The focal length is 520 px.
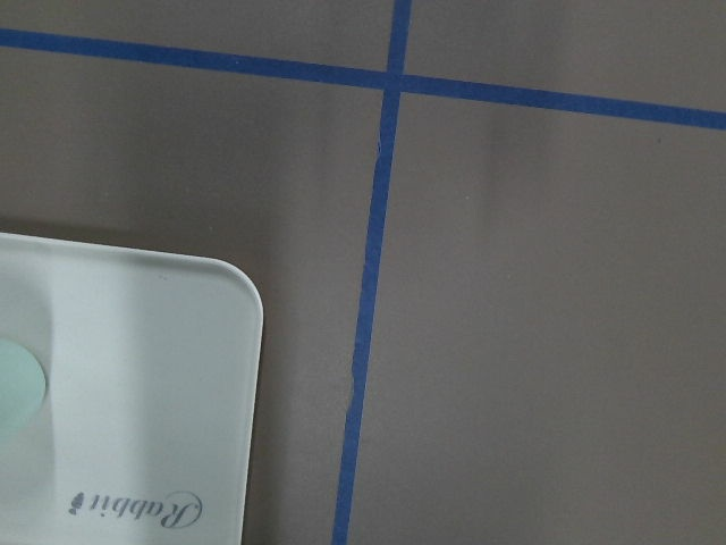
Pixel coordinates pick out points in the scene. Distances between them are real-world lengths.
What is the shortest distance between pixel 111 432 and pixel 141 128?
19.5 cm

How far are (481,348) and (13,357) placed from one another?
300 millimetres

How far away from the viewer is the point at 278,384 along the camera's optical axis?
34.1cm

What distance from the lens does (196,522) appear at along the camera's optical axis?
35.2cm

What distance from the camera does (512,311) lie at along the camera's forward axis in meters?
0.336

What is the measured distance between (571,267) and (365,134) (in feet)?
0.505

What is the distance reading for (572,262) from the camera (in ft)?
1.088

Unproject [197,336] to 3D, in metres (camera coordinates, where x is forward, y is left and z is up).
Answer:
(0.332, 0.105, -0.042)

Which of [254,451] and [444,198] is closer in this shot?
[444,198]

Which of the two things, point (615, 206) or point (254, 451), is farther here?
point (254, 451)

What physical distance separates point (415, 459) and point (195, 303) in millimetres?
177

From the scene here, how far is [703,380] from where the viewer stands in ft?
1.130

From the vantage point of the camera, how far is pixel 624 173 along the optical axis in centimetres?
32.4

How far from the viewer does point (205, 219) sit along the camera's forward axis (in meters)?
0.325

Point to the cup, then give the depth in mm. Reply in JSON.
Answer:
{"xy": [15, 388], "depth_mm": 336}

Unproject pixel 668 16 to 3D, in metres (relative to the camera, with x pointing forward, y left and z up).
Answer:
(0.310, -0.182, 0.151)

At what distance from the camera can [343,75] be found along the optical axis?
0.313 metres
